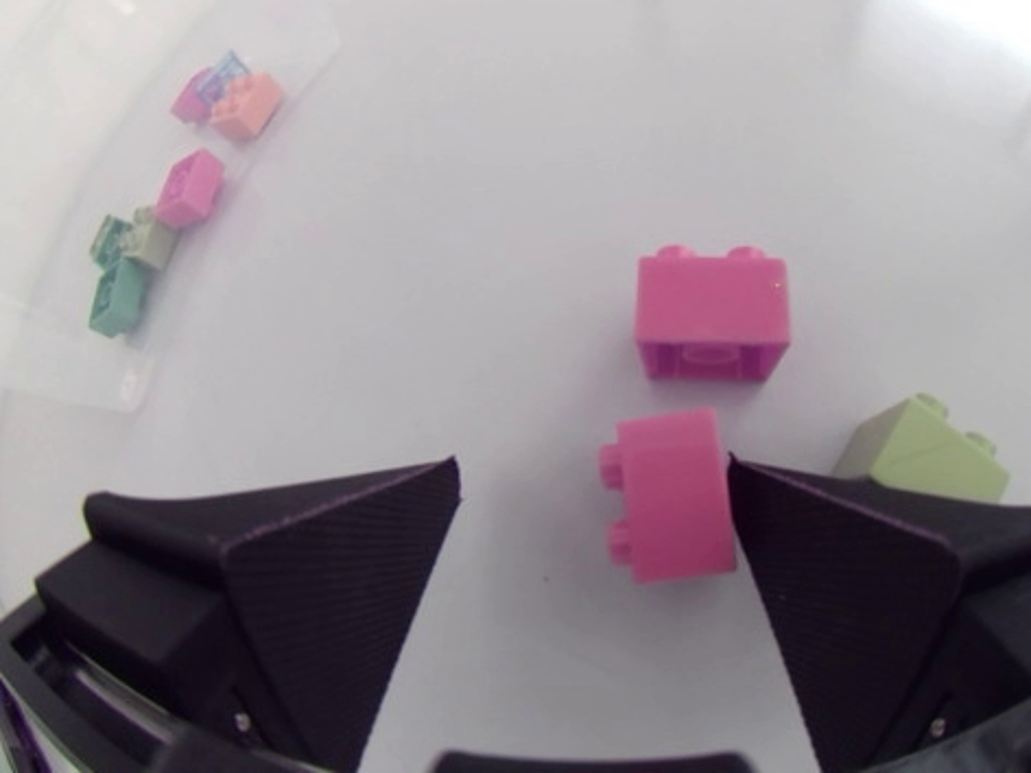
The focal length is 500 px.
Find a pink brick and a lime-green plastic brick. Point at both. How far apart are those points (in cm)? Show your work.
Pink brick: at (662, 464), depth ≈ 9.0 cm
Lime-green plastic brick: at (909, 453), depth ≈ 8.0 cm
Gap across the image ≈ 4.8 cm
Depth gap = 9.0 - 8.0 = 1.0 cm
Distance = √(gap across the image² + depth gap²) = √(4.8² + 1.0²) = 4.9 cm
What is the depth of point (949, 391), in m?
0.110
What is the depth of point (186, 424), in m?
0.153
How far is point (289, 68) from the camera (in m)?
0.221
